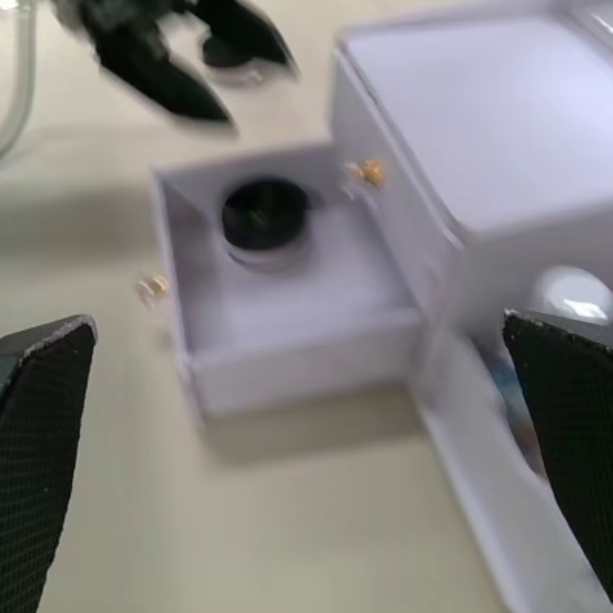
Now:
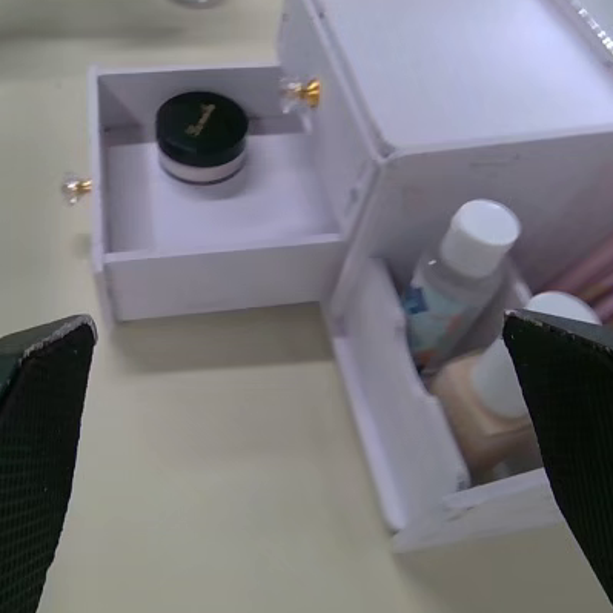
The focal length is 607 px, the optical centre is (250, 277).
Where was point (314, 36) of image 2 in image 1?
[367, 117]
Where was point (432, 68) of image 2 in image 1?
[492, 136]
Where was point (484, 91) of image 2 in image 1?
[550, 153]
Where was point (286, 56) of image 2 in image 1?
[342, 138]
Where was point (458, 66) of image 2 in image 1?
[518, 131]
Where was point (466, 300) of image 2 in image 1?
hidden
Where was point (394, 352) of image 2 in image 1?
[491, 430]
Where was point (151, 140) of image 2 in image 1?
[216, 231]
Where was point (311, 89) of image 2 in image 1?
[373, 172]
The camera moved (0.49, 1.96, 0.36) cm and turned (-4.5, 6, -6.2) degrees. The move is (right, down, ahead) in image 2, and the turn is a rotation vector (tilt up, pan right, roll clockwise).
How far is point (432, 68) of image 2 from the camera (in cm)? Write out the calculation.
Same point in image 1: (492, 136)
Lens distortion: small
With the camera's turn undone = (492, 136) rotated by (4.5, -6, 6.2) degrees = (441, 114)
Disparity in y = 114 - 68 = 46 px
Pixels from centre = 114 - 277 = -163 px
Depth = (focal length * move down - pixels from centre * move ahead) / disparity = (607 * 1.96 - (-163) * 0.36) / 46 = (1189.72 - (-58.68)) / 46 = 1248.4 / 46 = 27.1 cm
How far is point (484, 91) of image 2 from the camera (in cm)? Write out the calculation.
Same point in image 1: (550, 153)
Lens distortion: small
With the camera's turn undone = (550, 153) rotated by (4.5, -6, 6.2) degrees = (492, 138)
Disparity in y = 138 - 91 = 47 px
Pixels from centre = 138 - 277 = -139 px
Depth = (focal length * move down - pixels from centre * move ahead) / disparity = (607 * 1.96 - (-139) * 0.36) / 47 = (1189.72 - (-50.04)) / 47 = 1239.76 / 47 = 26.4 cm
